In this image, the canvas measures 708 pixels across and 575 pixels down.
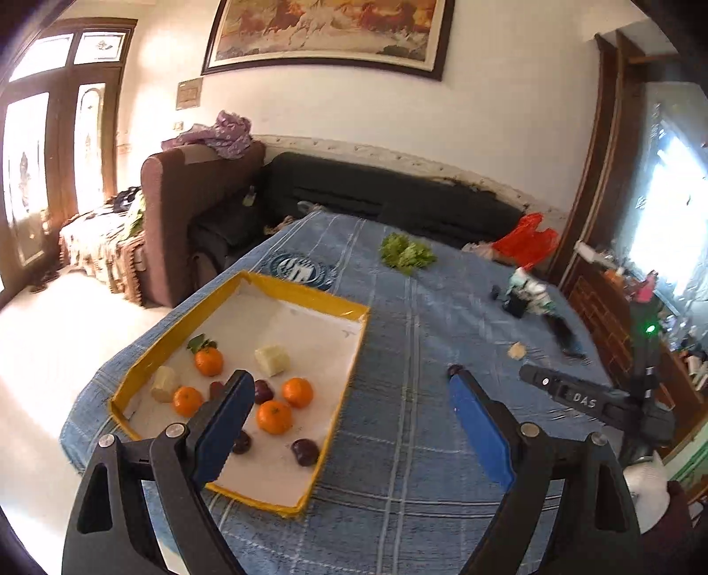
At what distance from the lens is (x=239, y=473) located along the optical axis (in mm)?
204

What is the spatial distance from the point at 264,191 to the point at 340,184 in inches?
19.37

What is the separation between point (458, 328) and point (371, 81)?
172.7cm

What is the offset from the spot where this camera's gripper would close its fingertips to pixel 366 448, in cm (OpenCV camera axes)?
(1.5, 12.7, 13.0)

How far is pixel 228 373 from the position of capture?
0.301 metres

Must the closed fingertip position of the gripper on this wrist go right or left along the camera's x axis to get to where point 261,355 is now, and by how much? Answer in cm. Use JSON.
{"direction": "left", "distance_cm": 10.6}

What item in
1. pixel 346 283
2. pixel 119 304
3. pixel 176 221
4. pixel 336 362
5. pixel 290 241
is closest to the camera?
pixel 336 362

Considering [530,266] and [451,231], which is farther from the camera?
[451,231]

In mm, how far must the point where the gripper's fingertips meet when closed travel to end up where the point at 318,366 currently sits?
228

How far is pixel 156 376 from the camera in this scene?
23.8 centimetres

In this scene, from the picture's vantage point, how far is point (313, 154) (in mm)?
1697

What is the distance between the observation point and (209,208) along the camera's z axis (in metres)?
1.338

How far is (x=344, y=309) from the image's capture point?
1.383 feet

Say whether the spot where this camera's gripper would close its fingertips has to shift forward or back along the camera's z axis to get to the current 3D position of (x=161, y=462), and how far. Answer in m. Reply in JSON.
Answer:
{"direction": "back", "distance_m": 0.080}

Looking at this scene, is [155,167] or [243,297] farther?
[155,167]

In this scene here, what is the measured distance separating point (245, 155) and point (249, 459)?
1.721 m

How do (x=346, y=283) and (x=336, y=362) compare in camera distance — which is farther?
(x=346, y=283)

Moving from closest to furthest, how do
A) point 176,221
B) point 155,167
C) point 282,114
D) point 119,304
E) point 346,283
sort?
point 346,283 → point 155,167 → point 176,221 → point 119,304 → point 282,114

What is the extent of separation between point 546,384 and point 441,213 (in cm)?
153.2

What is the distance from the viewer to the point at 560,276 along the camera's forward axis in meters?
1.432

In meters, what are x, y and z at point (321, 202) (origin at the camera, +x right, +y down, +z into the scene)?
(-0.188, -0.580, 1.587)

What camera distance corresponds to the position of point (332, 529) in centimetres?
17.6

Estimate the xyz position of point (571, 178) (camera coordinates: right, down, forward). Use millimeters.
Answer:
(1587, -865, 1359)

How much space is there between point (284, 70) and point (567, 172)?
2.155 m

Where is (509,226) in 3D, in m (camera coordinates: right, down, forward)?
(1.003, -0.456, 1.488)

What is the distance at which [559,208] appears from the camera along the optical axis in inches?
58.95

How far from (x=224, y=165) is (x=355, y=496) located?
5.308 ft
